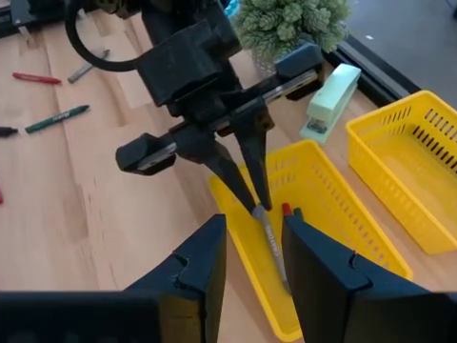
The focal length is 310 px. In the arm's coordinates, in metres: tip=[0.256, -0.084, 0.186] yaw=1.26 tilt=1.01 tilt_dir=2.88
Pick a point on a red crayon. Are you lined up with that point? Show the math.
Red crayon: at (288, 207)
Spot straight below the gripper: (260, 331)
Gap right in the image: about 0.035 m
Gap up in the image: about 0.115 m
Image right, in the arm's axes = (cos(yaw), sin(yaw)) = (cos(1.26), sin(1.26)) = (0.306, 0.952)
Image up, in the arm's axes = (-sin(yaw), cos(yaw)) = (-0.952, 0.306)
Move = gap right * image right + gap up * image up = 0.035 * (0.306, 0.952) + 0.115 * (-0.952, 0.306) = (-0.099, 0.069) m
Target = tip + move = (0.256, -0.084) + (-0.099, 0.069) = (0.157, -0.015) m
Length of the move = sqrt((-0.099)^2 + 0.069^2) = 0.121 m
Lined up (within 0.02 m)? 0.121 >= 0.02, so no
